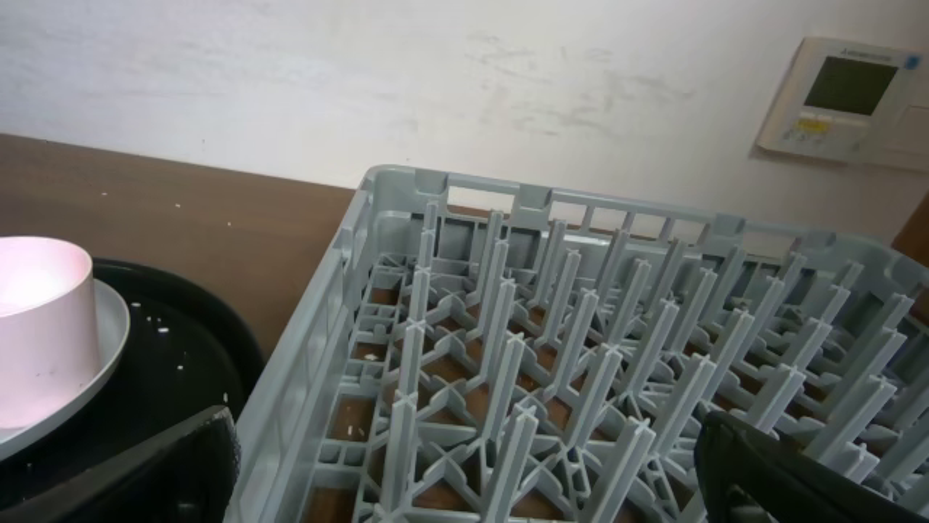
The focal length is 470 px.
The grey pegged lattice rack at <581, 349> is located 25.4 cm from the end effector's fingertips.
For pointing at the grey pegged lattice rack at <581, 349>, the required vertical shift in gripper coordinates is down.
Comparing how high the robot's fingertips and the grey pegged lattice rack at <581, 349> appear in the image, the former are lower.
